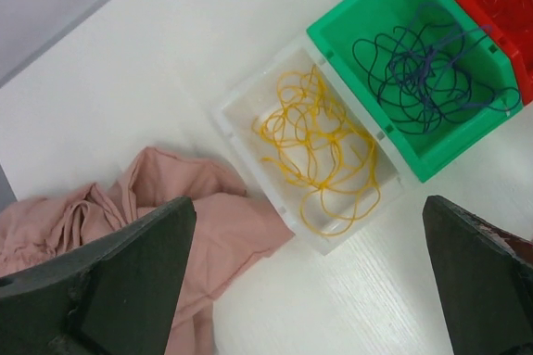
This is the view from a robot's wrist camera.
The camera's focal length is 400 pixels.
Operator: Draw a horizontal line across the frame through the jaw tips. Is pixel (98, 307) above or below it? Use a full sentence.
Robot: Pixel (98, 307) appears below the jaw tips in the frame.
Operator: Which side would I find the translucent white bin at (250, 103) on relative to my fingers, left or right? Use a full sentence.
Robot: From the hand's current position, the translucent white bin at (250, 103) is to the left.
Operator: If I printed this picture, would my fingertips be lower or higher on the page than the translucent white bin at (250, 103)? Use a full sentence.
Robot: In the picture, the fingertips appear lower than the translucent white bin at (250, 103).
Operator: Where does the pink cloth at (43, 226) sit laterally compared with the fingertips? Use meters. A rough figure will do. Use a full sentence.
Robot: To be in line with the pink cloth at (43, 226), the fingertips should slide 0.27 m left.
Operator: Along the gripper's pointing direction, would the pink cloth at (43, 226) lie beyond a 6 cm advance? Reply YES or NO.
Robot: YES
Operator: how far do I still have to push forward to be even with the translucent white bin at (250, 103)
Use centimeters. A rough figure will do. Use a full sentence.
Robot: Moving straight along its axis, the tool tip reaches the level of the translucent white bin at (250, 103) after 21 cm.
